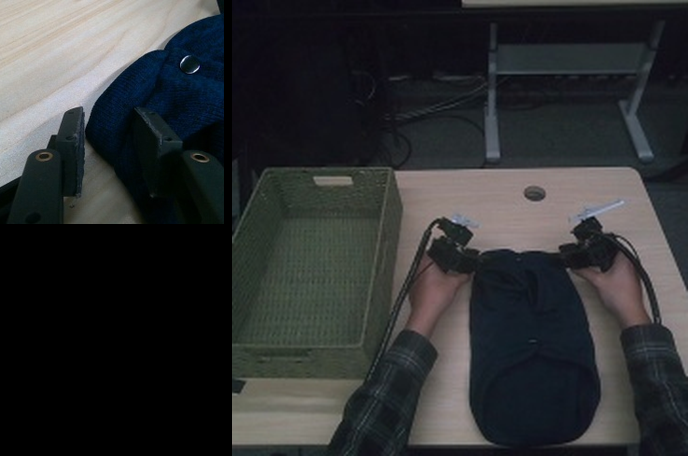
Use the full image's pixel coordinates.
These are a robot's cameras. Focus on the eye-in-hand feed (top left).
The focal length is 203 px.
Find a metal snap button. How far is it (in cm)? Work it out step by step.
Position in the image: (188, 63)
Edge pixels: (179, 64), (199, 64)
Apparent size = 199 − 179 = 20 px
Physical size ≈ 1.1 cm
Distance from the camera = focal length × physical size ÷ apparent size = 203 × 1.1 ÷ 20 = 11.2 cm
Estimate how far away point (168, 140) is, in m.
0.072
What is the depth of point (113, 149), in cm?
10.3
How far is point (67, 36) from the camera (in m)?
0.146
